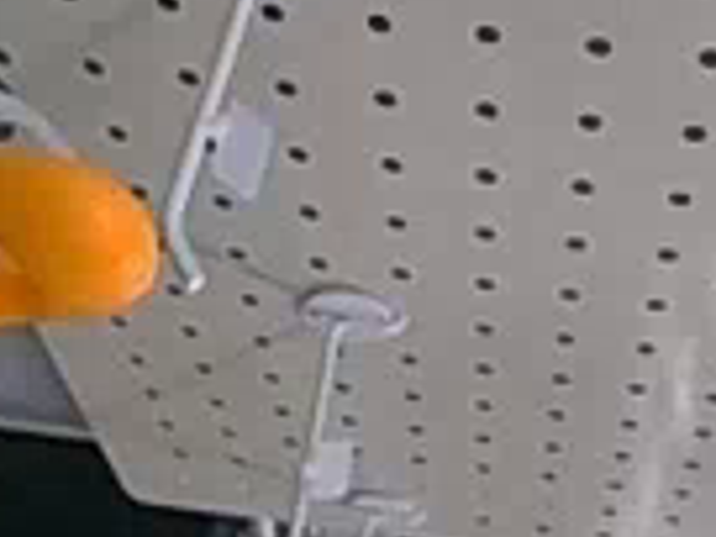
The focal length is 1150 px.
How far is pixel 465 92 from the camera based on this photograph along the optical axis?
1.021ft

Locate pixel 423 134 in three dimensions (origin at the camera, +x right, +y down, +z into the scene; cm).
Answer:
(2.0, -3.9, 33.0)

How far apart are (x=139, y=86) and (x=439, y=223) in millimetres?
101

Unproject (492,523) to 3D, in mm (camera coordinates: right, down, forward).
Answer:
(66, 123, 558)

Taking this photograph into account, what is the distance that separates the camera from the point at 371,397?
0.471m

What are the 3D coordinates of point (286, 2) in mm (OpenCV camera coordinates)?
(-18, -70, 299)

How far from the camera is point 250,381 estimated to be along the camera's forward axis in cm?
48.1

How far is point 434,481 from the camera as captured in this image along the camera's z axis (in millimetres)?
529

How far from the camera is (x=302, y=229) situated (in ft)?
1.254

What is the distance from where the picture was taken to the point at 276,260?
1.318 feet

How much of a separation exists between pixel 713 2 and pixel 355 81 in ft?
0.333

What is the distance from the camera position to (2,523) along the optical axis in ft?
5.715

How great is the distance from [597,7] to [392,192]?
10.2 cm

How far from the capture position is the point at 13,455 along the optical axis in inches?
71.05

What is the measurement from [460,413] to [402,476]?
77mm

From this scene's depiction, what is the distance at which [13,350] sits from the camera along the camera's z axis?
0.569 m

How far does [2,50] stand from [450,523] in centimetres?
33.2
